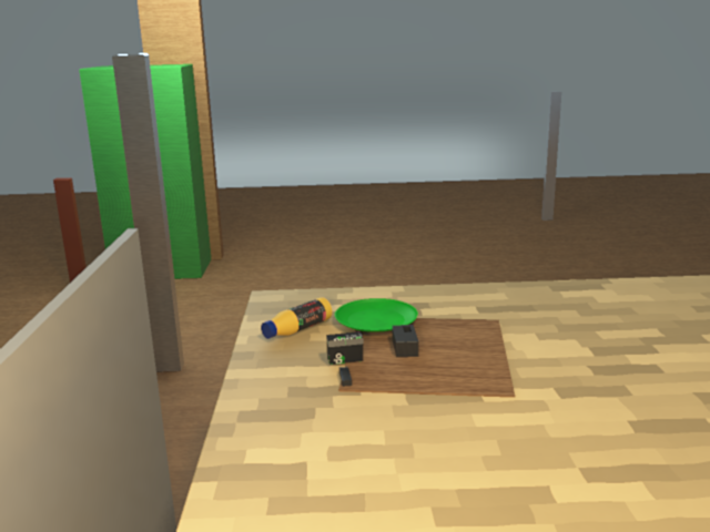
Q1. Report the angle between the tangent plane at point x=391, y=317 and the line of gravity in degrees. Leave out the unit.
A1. 90

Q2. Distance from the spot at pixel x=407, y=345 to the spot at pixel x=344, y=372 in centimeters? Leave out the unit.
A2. 12.3

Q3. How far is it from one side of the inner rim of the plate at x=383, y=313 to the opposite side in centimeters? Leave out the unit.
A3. 14.7

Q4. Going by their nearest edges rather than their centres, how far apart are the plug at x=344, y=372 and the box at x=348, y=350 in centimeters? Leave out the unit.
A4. 2.4

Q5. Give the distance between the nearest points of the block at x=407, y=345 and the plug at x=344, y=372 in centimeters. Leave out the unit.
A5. 8.8

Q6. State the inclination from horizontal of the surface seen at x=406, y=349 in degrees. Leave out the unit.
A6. 90

